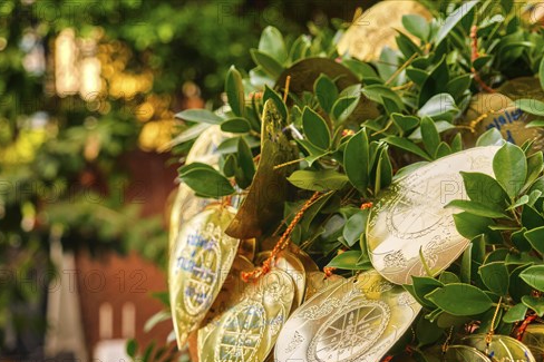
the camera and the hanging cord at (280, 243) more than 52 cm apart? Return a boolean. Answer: True
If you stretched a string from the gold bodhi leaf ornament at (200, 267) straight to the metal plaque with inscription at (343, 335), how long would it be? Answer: That's roughly 17.9 cm.
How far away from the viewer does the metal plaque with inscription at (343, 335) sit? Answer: That's 76.7 cm.
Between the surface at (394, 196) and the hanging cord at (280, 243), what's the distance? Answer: About 9.9 cm, straight-line.
